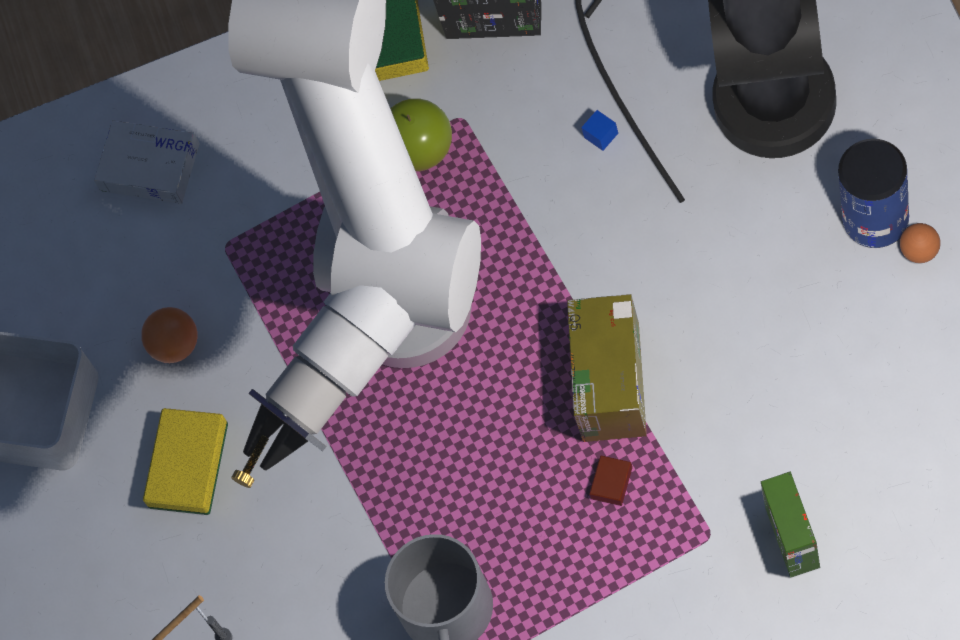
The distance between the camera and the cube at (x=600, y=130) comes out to 3.08 m.
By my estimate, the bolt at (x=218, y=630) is 2.69 m from the camera.
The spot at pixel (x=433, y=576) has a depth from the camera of 2.95 m.
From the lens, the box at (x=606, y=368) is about 2.92 m away.
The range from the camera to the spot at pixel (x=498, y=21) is 3.13 m.
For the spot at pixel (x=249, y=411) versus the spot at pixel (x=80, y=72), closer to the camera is the spot at pixel (x=249, y=411).
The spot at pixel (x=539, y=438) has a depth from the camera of 2.99 m.
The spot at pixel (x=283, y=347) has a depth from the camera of 3.07 m.
